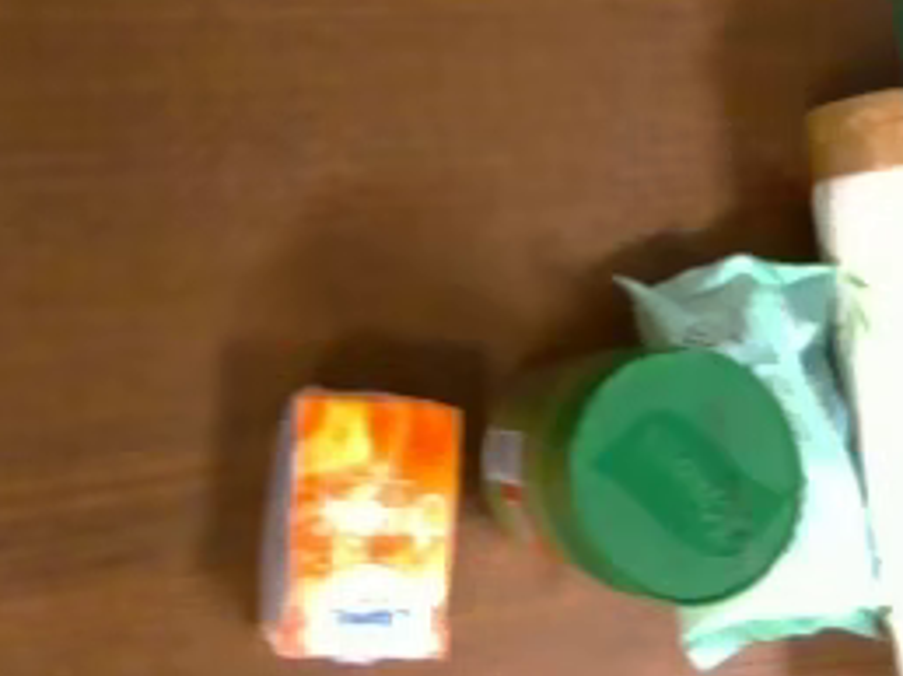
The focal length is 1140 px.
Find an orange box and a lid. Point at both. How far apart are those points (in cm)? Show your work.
Orange box: at (362, 520), depth ≈ 33.0 cm
Lid: at (680, 506), depth ≈ 29.3 cm
Offset across the image ≈ 8.4 cm
Depth offset = 33.0 − 29.3 = 3.7 cm
Distance = √(offset across the image² + depth offset²) = √(8.4² + 3.7²) = 9.2 cm
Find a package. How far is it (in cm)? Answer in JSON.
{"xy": [743, 309], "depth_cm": 37.0}
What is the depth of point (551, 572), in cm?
36.8
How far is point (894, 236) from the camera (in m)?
0.365
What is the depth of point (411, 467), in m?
0.336
